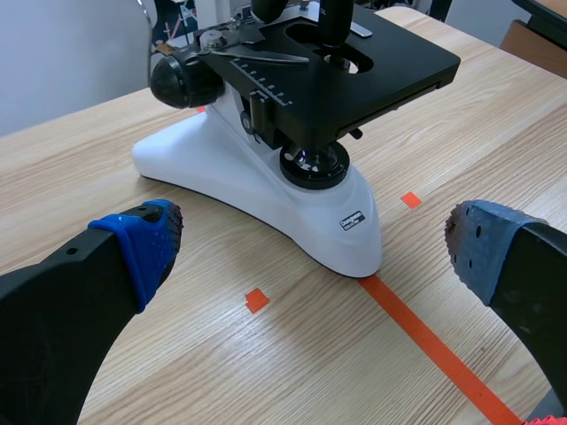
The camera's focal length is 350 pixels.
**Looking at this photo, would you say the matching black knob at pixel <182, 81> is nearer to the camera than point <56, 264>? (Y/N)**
N

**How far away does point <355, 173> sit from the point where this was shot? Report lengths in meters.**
0.336 m

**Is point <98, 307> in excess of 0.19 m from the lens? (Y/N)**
N

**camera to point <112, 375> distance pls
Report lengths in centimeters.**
27.8 cm

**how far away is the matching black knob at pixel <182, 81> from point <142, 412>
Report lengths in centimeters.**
26.5 cm

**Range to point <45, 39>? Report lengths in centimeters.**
107.1 cm

